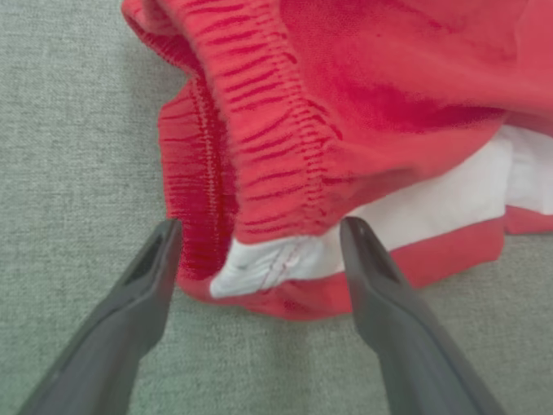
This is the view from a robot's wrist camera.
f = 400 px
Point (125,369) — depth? 7.1cm
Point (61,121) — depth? 13.4cm
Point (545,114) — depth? 16.7cm
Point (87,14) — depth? 16.6cm
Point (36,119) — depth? 13.2cm
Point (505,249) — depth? 16.7cm
